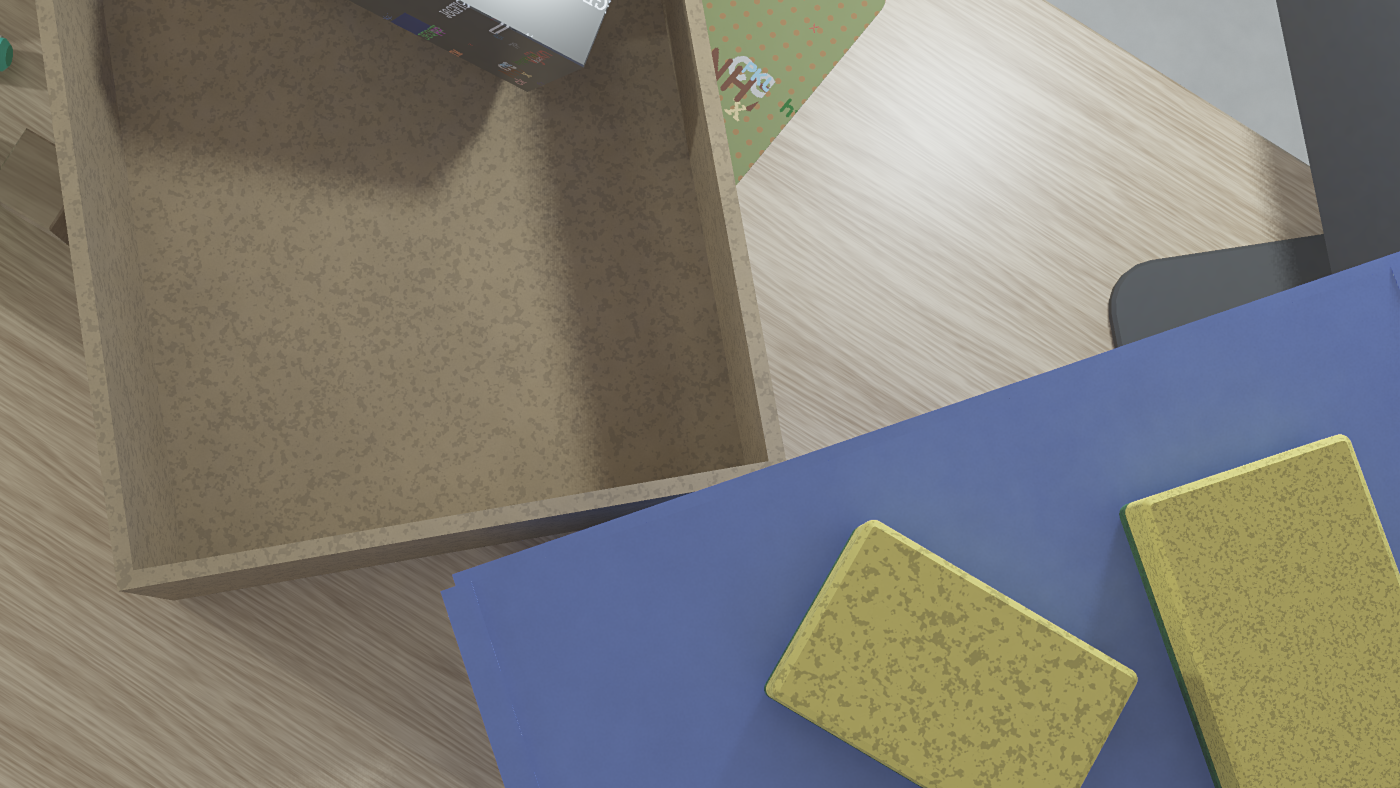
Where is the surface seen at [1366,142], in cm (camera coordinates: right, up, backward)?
(29.5, 11.1, -89.0)

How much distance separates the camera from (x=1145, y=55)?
189.8 cm

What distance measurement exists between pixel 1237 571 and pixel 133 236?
25.20 inches

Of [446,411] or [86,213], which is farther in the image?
[446,411]

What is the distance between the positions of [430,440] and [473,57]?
192mm

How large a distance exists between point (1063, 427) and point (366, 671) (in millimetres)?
509

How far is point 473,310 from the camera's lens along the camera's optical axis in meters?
1.024

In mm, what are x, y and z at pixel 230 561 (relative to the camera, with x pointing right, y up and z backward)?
(-207, -74, -885)

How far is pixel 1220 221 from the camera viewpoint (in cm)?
105.6

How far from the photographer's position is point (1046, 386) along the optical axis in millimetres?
593

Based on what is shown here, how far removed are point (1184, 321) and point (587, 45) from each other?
1.123 ft

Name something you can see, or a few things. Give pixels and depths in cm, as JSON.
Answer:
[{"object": "cube", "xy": [34, 185], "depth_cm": 98.7}]

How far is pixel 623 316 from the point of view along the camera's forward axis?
1028 mm

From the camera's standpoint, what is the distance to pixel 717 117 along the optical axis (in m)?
0.924

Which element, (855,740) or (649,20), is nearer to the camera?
(855,740)

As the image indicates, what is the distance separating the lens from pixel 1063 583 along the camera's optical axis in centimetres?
58.5

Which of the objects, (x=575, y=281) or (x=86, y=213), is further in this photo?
(x=575, y=281)

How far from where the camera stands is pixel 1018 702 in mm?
550
